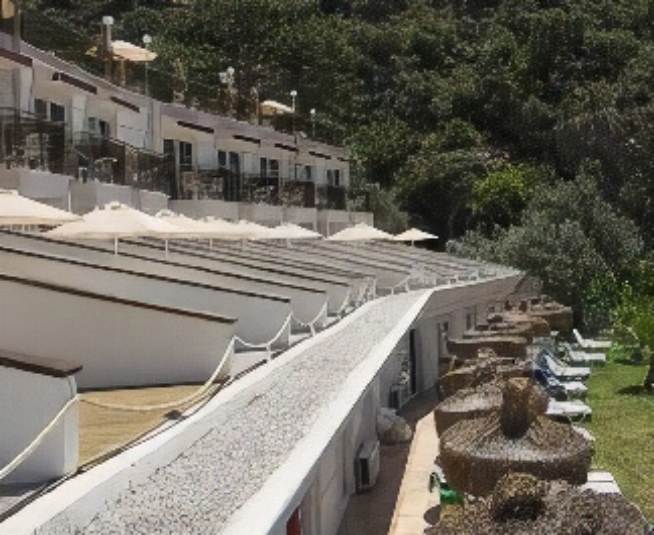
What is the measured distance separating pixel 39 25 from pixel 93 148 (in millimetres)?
3133

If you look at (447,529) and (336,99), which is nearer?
(447,529)

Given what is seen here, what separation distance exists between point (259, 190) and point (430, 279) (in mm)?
13043

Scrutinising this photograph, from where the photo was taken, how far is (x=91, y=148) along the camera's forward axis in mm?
22778

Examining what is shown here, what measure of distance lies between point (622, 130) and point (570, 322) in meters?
23.1

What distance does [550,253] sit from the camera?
4148cm

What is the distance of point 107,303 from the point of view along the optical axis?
37.3ft

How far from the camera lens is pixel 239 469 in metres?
7.15

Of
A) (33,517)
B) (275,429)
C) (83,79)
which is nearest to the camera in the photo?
(33,517)

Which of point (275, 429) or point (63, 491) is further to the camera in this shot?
point (275, 429)

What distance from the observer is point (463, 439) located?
44.2ft

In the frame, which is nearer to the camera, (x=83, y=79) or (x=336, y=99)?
(x=83, y=79)

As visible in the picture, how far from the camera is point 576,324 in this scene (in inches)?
1659

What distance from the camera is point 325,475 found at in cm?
1447

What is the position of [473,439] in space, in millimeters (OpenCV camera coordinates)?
(1931, 2252, 13338)

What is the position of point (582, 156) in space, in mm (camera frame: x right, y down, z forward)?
(14646, -6392, 56992)

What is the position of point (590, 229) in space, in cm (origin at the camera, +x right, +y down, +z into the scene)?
(1202, -174, 4537)

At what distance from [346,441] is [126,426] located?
844 cm

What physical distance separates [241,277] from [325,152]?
1227 inches

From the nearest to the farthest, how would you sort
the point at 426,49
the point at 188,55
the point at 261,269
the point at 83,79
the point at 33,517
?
the point at 33,517, the point at 261,269, the point at 83,79, the point at 188,55, the point at 426,49

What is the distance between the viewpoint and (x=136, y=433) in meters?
8.64

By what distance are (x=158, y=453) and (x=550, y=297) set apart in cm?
3547

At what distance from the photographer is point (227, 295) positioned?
12981 millimetres
